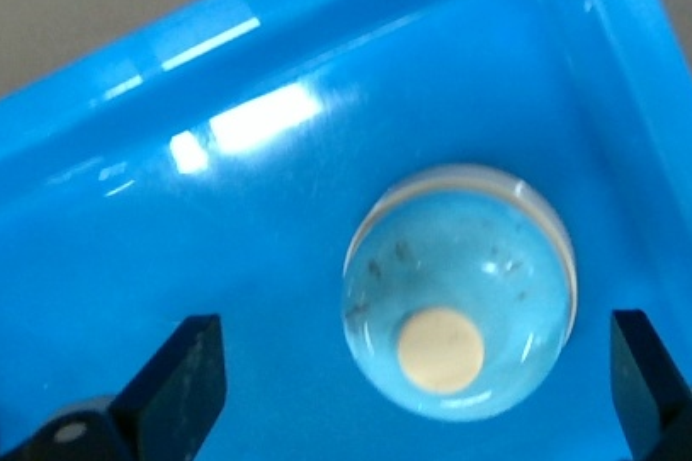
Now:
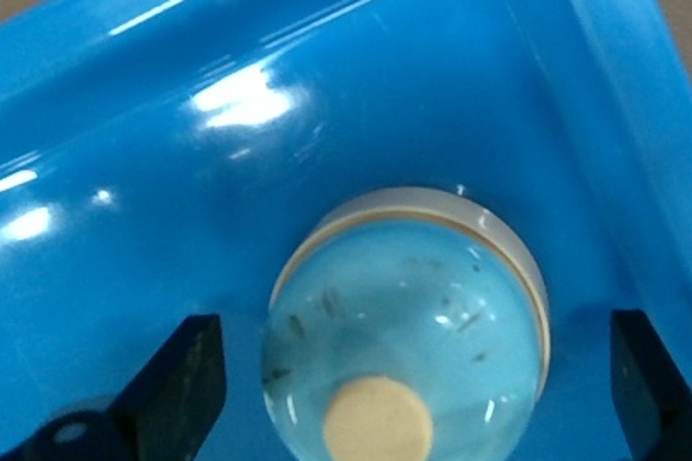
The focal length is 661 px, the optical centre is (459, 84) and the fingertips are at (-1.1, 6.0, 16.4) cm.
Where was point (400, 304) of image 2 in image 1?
[457, 253]
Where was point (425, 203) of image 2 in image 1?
[473, 175]
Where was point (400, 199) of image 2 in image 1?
[452, 172]
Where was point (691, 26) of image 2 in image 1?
out of view
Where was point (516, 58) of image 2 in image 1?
[551, 60]
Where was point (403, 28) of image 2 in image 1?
[452, 37]
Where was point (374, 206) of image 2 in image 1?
[432, 178]
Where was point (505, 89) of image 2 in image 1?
[542, 86]
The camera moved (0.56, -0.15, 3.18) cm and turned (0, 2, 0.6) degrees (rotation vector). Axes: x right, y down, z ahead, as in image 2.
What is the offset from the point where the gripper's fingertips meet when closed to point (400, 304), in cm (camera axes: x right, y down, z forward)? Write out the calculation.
In image 1: (457, 253)
Lens distortion: small
With the camera's turn undone = (457, 253) rotated by (0, -2, -0.6) degrees = (436, 253)
Parallax in y = 253 - 304 = -51 px
Pixels from centre = 253 - 84 = 169 px
Depth = (focal length × move down - pixels from centre × move ahead) / parallax = (661 × (-0.15) - 169 × 3.18) / (-51) = (-99.15 - 537.42) / (-51) = -636.57 / (-51) = 12.5 cm
Right of the camera = (x - centre x) × depth / focal length = (400 - 459) × 12.5 / 661 = -1.1 cm
Down from the camera = (y - centre y) × depth / focal length = (304 - 84) × 12.5 / 661 = 4.2 cm
From the fingertips = (right, down, depth) - fingertips = (-1.1, 4.2, 12.5) - (-1.1, 6.0, 16.4) = (0.0, -1.8, -3.9) cm
Is that point where the fingertips would close? no
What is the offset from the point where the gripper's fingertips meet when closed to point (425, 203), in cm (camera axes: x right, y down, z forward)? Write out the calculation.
In image 1: (473, 175)
Lens distortion: small
With the camera's turn undone = (473, 175) rotated by (0, -2, -0.6) degrees = (451, 175)
Parallax in y = 175 - 203 = -28 px
Pixels from centre = 175 - 84 = 91 px
Depth = (focal length × move down - pixels from centre × move ahead) / parallax = (661 × (-0.15) - 91 × 3.18) / (-28) = (-99.15 - 289.38) / (-28) = -388.53 / (-28) = 13.9 cm
Right of the camera = (x - centre x) × depth / focal length = (425 - 459) × 13.9 / 661 = -0.7 cm
Down from the camera = (y - centre y) × depth / focal length = (203 - 84) × 13.9 / 661 = 2.5 cm
From the fingertips = (right, down, depth) - fingertips = (-0.7, 2.5, 13.9) - (-1.1, 6.0, 16.4) = (0.4, -3.5, -2.5) cm
Is that point where the fingertips would close? no
